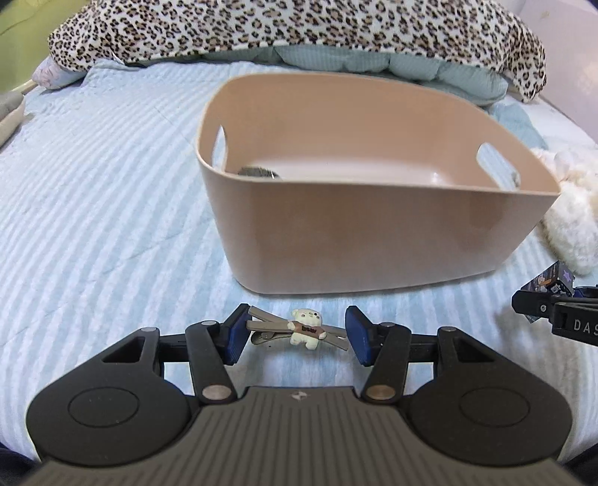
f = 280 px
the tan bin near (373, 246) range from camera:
16.0 cm
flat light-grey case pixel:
Flat light-grey case not visible
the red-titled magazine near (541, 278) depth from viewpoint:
Not in frame
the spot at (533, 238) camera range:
27.8 cm
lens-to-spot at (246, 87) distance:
24.1 cm
